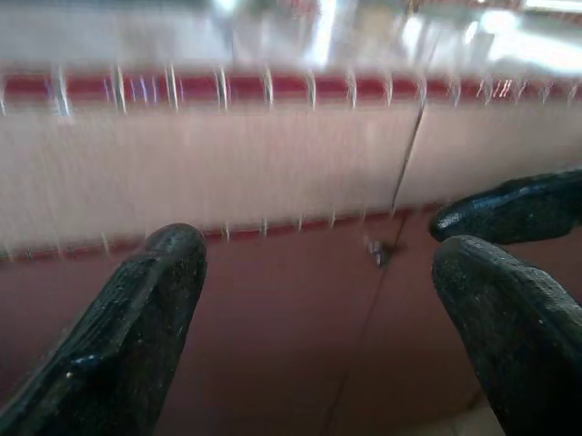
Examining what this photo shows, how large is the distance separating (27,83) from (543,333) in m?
0.173

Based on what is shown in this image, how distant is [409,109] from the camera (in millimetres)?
183

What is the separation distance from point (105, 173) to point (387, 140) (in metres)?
0.137

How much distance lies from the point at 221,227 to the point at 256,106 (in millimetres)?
69

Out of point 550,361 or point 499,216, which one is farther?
point 499,216

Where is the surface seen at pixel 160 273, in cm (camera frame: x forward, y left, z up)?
(7.2, 2.7, -1.1)

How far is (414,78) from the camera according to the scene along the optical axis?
0.184 meters

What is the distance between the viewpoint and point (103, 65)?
0.147 m

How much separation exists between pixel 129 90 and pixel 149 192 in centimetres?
4.6

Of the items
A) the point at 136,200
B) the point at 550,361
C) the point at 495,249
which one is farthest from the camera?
the point at 136,200

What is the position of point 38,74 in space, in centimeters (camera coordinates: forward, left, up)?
(13.6, 9.7, 5.4)

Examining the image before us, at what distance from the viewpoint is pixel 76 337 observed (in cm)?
5.6

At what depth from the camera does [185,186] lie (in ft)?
0.562

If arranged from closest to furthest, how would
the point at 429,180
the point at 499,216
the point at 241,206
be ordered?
1. the point at 499,216
2. the point at 241,206
3. the point at 429,180

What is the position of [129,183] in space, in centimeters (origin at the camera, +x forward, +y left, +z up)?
(16.2, 7.4, 1.5)

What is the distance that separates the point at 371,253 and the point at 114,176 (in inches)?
8.15

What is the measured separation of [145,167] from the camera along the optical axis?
6.30 inches

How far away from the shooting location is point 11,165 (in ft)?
0.470

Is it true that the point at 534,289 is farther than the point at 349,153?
No

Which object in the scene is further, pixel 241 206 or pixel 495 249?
pixel 241 206

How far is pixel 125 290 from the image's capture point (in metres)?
0.065

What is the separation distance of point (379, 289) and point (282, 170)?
0.692 ft

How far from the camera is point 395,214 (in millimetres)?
232
